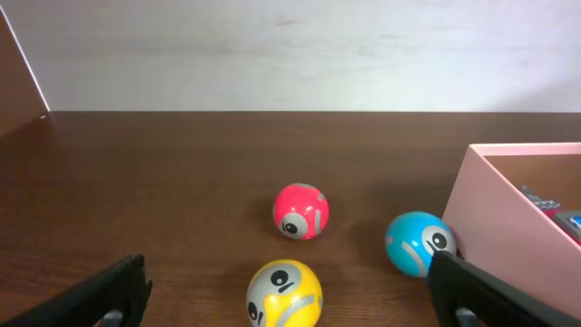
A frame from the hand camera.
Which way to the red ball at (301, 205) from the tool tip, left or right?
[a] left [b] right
[b] right
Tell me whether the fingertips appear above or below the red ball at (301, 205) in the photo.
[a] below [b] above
[a] below
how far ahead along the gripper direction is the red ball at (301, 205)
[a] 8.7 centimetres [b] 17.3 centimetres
[b] 17.3 centimetres
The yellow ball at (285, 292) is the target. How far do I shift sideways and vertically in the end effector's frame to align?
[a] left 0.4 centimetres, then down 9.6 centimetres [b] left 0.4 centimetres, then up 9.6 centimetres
[a] left 0.4 centimetres, then down 9.6 centimetres
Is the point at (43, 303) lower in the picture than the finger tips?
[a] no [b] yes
[b] yes
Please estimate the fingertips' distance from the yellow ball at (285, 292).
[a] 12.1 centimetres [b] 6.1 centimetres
[a] 12.1 centimetres
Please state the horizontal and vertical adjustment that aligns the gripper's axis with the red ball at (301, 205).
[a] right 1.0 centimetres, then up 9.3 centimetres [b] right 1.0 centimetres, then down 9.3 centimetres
[b] right 1.0 centimetres, then down 9.3 centimetres
